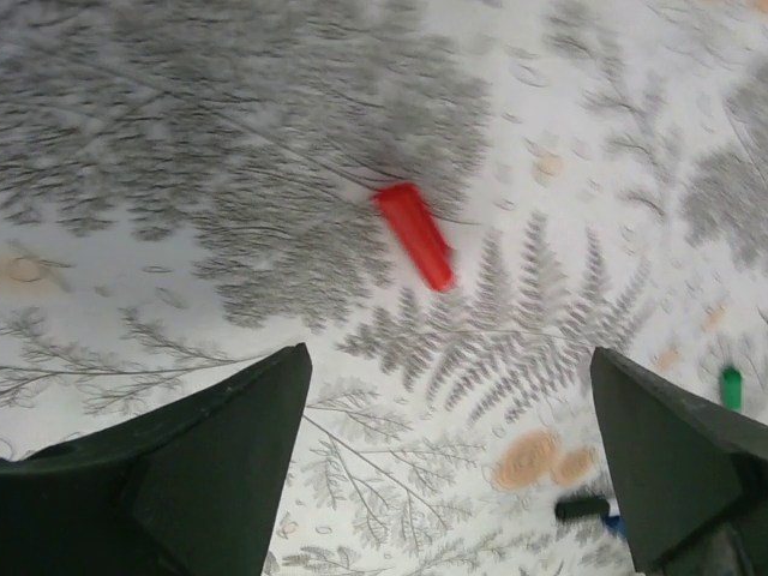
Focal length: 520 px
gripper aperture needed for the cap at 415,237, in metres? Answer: 0.014 metres
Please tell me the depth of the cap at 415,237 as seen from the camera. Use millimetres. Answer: 165 millimetres
